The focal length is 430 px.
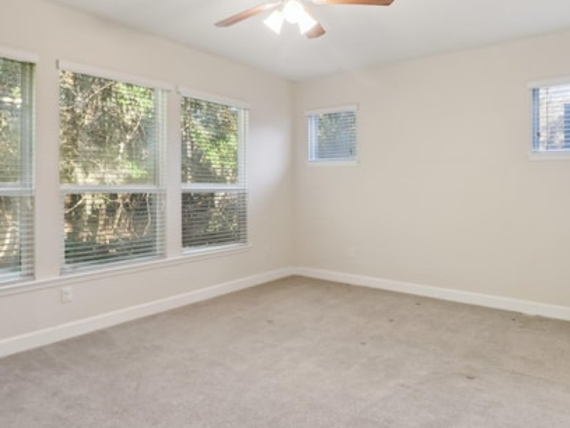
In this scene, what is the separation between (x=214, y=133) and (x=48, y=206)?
2003mm

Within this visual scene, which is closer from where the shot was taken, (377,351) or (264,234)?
(377,351)

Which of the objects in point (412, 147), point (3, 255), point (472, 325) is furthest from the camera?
point (412, 147)

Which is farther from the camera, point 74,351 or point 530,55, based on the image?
point 530,55

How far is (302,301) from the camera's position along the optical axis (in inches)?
184

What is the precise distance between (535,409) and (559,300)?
79.0 inches

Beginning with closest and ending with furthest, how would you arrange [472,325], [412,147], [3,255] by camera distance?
[3,255] < [472,325] < [412,147]

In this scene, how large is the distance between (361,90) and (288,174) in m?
1.48

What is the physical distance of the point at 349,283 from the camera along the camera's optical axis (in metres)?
5.48

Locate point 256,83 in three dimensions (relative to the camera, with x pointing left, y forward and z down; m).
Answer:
(0.36, 5.26, -1.64)

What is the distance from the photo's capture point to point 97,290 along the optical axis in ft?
12.3

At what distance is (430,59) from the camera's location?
4662 millimetres

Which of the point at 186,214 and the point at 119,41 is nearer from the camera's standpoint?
the point at 119,41

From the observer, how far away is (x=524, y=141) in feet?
13.7

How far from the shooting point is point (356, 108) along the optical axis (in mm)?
5255

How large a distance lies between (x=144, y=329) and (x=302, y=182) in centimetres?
294

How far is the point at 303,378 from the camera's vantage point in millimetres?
2850

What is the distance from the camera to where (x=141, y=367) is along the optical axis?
298cm

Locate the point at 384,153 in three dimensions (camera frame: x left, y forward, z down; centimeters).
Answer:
(-118, 508, -73)

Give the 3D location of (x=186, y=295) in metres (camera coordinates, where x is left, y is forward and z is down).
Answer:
(1.02, 4.49, 0.84)

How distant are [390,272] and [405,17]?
2.85 m

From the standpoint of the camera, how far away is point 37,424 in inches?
89.7

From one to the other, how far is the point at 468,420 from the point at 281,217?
12.2 ft
